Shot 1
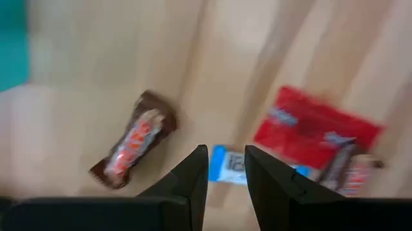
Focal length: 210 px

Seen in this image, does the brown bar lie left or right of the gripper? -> left
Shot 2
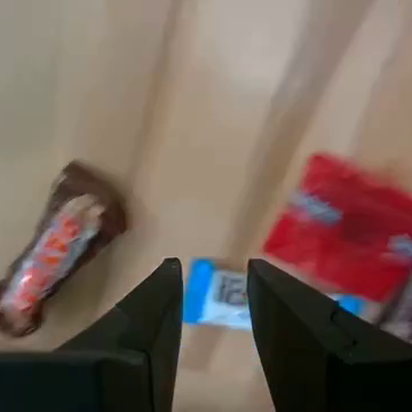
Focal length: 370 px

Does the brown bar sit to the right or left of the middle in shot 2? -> left
